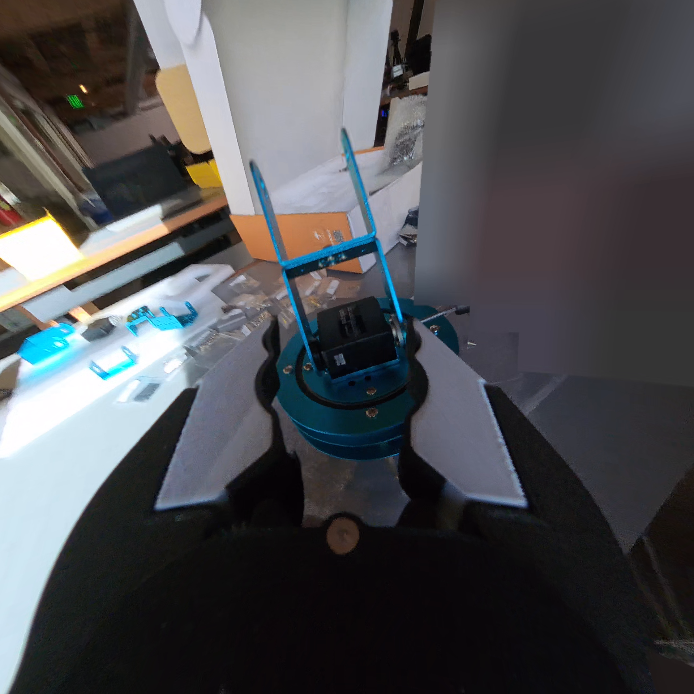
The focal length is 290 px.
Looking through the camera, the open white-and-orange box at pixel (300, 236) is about 0.44 m away.
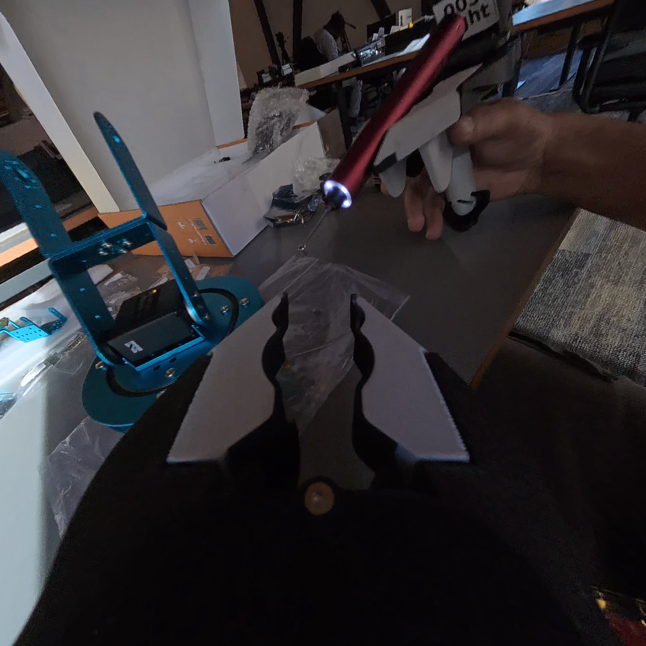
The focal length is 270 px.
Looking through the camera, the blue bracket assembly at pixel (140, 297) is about 0.17 m away.
